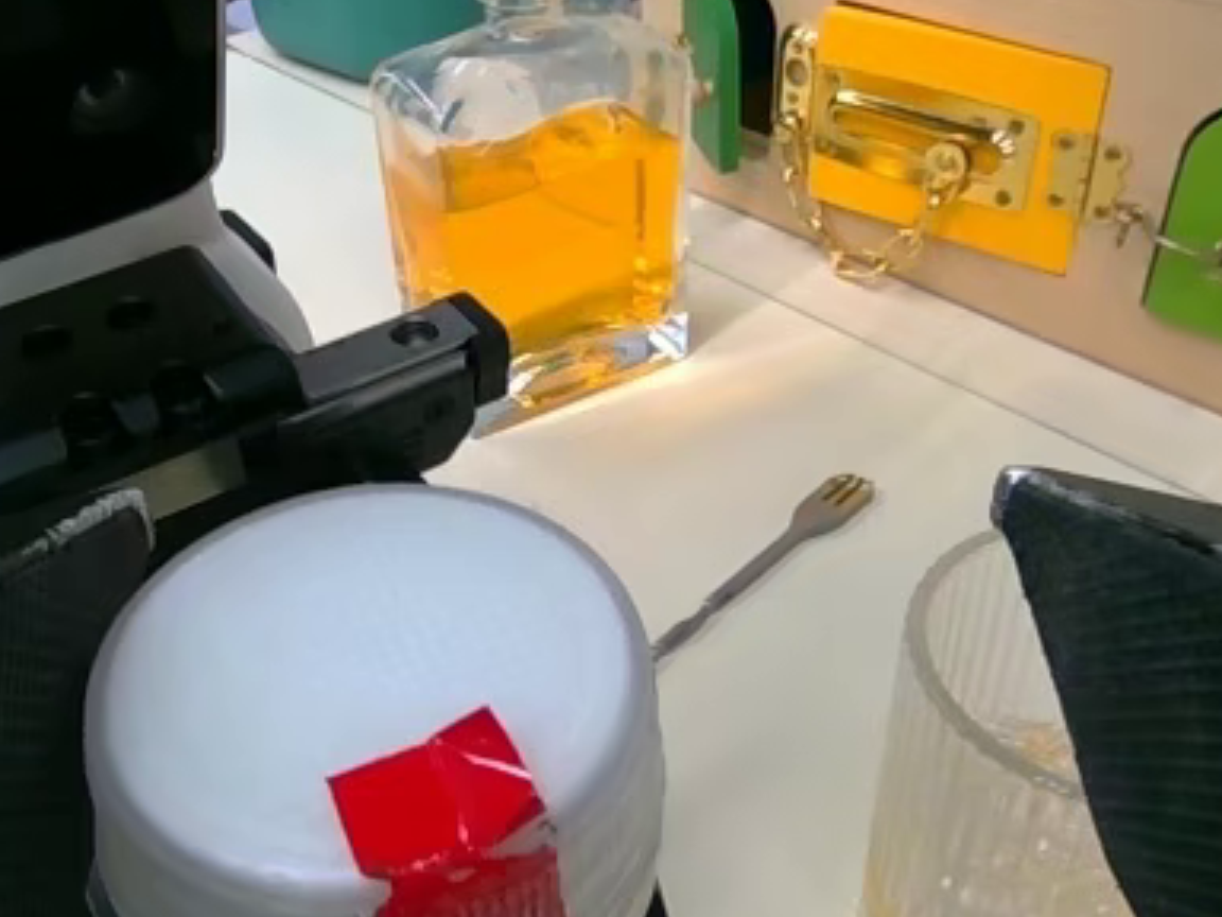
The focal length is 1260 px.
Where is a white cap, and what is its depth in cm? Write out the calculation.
Location: (345, 622)
Edges: (90, 786), (660, 786)
Apparent size = 660 - 90 = 570 px
True size: about 3.8 cm
Depth = focal length * true size / apparent size = 1260 * 3.8 / 570 = 8.4 cm
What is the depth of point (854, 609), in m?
0.340
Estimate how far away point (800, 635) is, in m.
0.334
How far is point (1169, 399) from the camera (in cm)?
39.6
